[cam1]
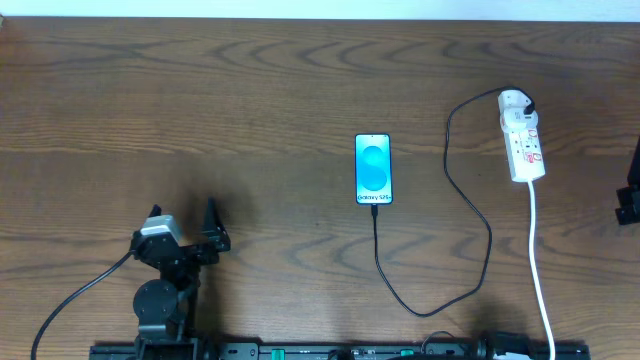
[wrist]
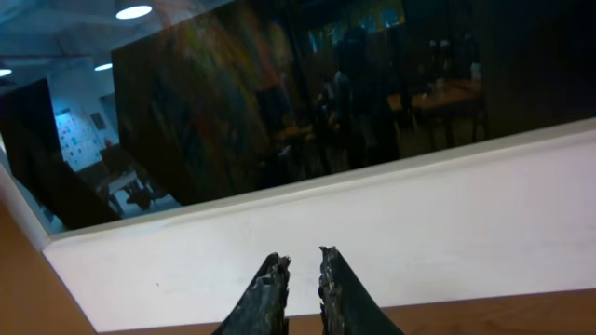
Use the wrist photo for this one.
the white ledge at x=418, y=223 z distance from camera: 0.688 m.
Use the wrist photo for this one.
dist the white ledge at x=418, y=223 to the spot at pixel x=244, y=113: 0.498 m.
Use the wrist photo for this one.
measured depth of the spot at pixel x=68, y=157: 0.910 m.
